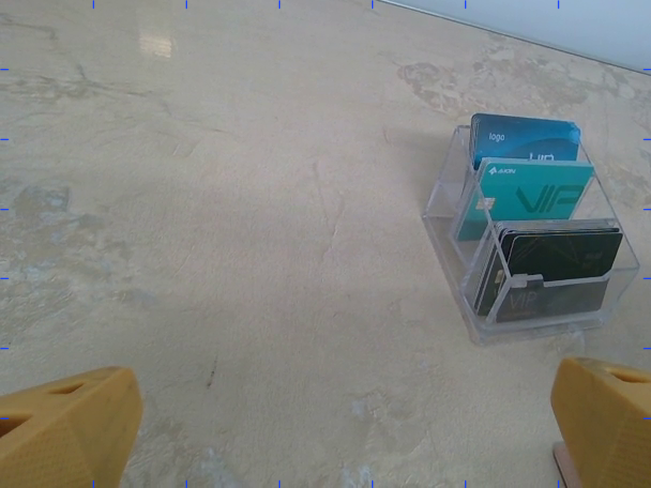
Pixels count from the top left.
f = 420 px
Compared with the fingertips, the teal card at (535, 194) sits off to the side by 122 mm right.
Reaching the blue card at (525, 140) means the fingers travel 118 mm right, 5 mm up and 196 mm forward.
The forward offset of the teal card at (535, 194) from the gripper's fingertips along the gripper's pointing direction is 176 mm.
